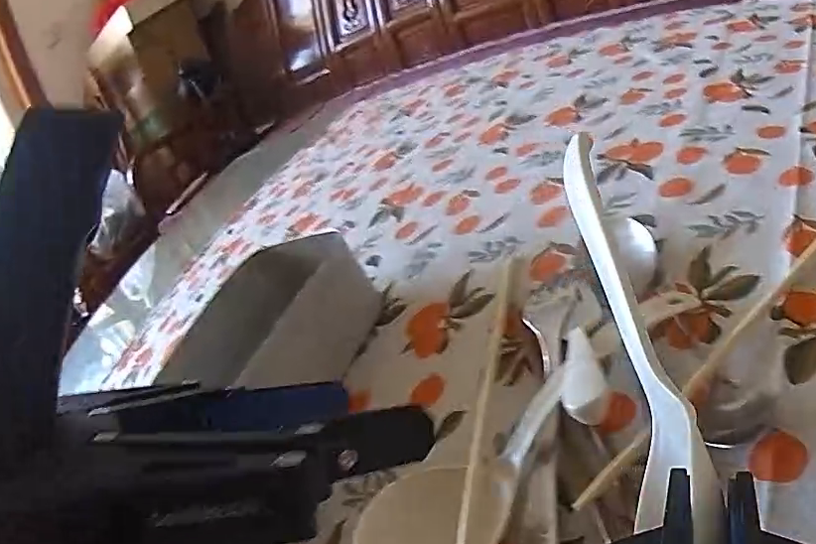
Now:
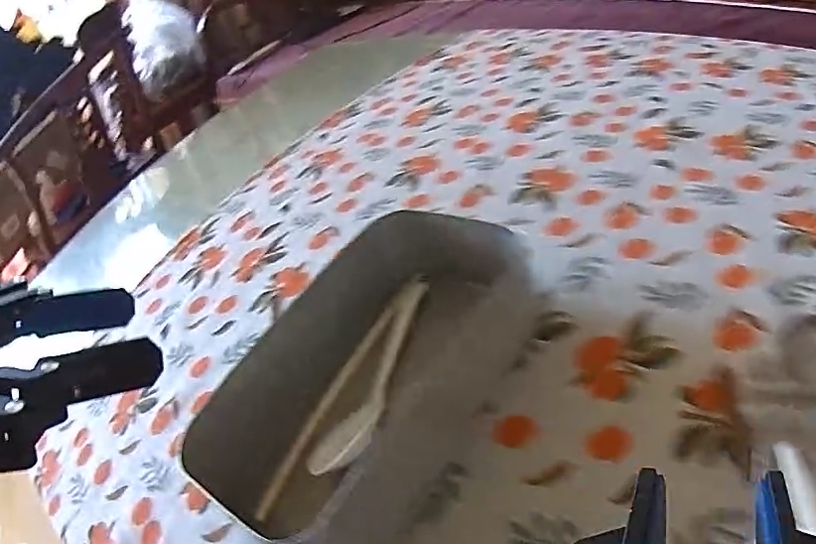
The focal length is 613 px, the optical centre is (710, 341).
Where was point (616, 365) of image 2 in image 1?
[440, 324]
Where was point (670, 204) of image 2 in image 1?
[501, 180]
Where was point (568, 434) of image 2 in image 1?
[395, 394]
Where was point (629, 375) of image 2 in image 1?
[450, 329]
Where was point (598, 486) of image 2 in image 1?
hidden
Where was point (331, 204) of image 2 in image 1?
hidden
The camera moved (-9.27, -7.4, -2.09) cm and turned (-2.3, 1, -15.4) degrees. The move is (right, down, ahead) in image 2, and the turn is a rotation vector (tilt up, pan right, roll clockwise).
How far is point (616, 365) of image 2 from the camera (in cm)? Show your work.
Same point in image 1: (440, 324)
Lens distortion: too large to triangulate
Depth by eye ≈ 32.7 cm
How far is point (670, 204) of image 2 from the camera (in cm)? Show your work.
Same point in image 1: (501, 180)
Lens distortion: too large to triangulate
Depth by eye ≈ 43.2 cm
